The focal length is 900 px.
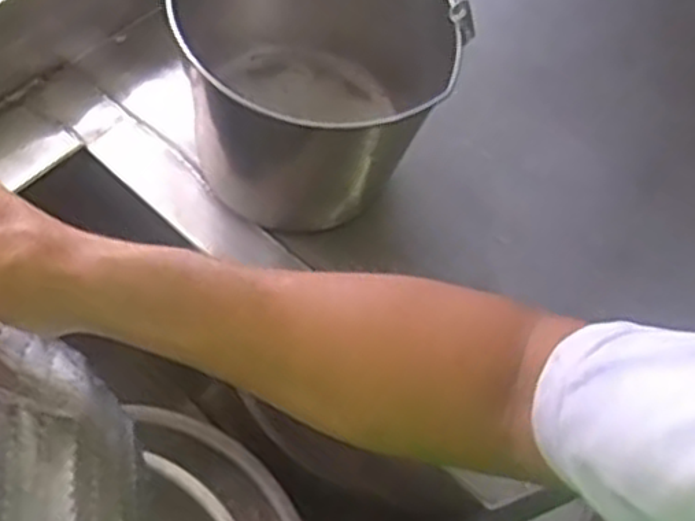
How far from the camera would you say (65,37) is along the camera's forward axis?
841 millimetres

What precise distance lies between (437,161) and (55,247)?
0.434m

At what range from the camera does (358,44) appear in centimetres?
75.3

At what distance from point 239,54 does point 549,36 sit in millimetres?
327

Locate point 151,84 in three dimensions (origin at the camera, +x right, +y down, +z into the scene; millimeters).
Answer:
(-183, -165, 818)

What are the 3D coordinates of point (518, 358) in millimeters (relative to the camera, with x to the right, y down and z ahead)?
(83, 46, 447)

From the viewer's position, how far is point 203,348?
0.457 meters

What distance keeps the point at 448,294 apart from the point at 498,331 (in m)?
0.030

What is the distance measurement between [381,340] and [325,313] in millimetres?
31

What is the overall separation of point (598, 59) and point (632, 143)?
9.3cm

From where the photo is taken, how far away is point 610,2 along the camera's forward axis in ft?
3.064

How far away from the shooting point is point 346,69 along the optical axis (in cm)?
79.3

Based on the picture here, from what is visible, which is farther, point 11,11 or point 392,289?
point 11,11

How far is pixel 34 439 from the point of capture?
0.437 metres

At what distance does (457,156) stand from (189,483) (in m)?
0.406

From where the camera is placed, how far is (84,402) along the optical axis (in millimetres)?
480

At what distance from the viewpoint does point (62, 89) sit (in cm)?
80.2

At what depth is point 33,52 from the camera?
840 millimetres

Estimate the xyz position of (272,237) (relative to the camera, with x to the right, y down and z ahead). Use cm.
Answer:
(-6.3, -2.1, 74.6)

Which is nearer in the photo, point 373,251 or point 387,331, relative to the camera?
point 387,331
